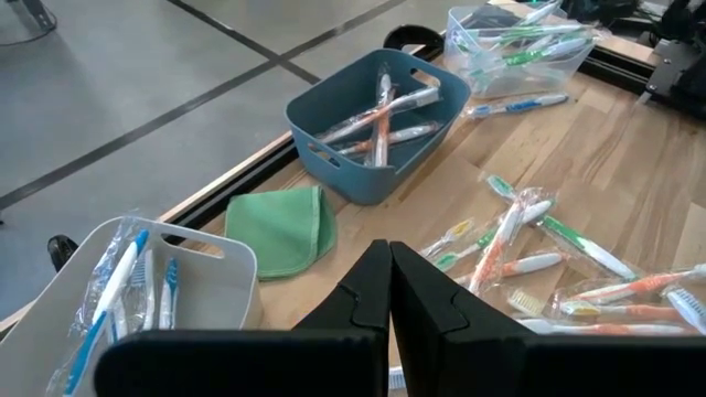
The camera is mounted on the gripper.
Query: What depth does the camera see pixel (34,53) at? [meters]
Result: 2.071 m
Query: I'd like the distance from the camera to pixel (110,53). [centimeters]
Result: 211.8 cm
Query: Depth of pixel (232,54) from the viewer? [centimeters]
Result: 217.2 cm
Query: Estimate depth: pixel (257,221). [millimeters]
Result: 370 mm
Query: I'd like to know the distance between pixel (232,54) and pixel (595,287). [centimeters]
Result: 229.4 cm
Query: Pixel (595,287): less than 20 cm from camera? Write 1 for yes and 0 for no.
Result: 0
